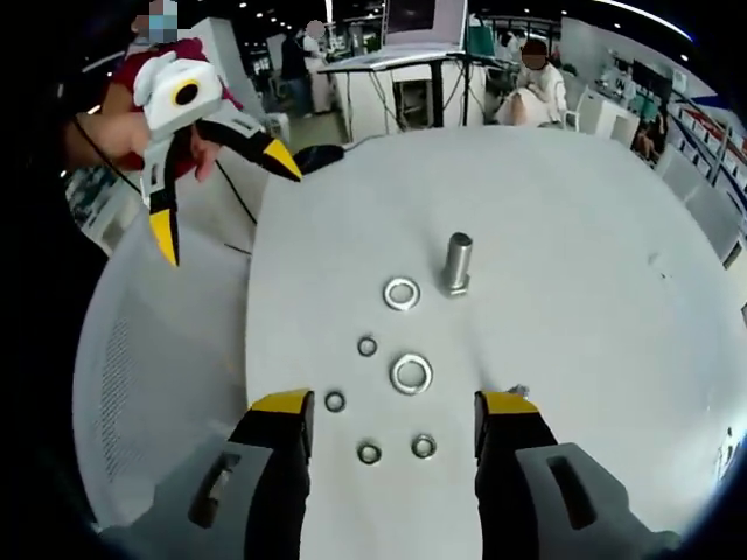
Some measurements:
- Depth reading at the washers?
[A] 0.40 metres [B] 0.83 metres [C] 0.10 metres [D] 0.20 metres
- D
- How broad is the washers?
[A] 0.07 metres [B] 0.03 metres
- B
